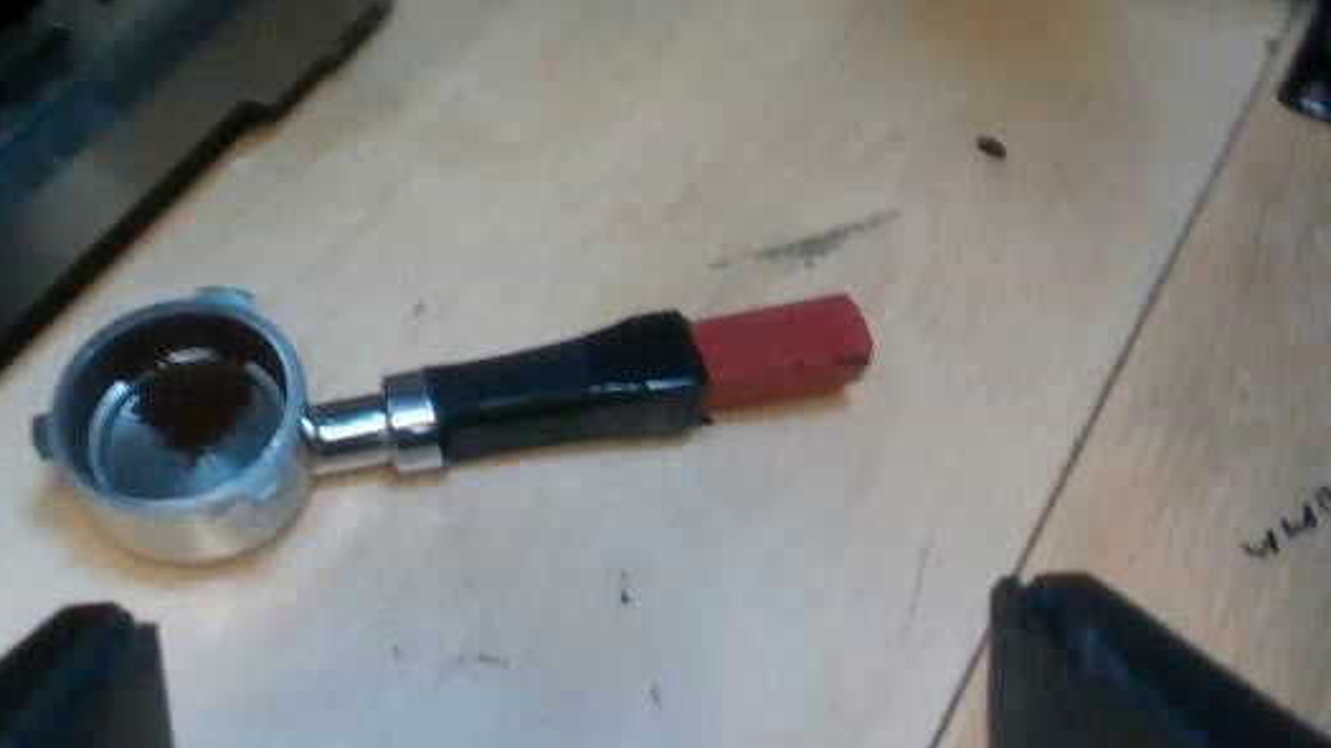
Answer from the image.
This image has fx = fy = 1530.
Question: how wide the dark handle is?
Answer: Approximately 1.0 inches

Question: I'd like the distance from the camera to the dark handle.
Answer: Approximately 15.5 inches

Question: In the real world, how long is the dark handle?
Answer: Approximately 2.7 inches

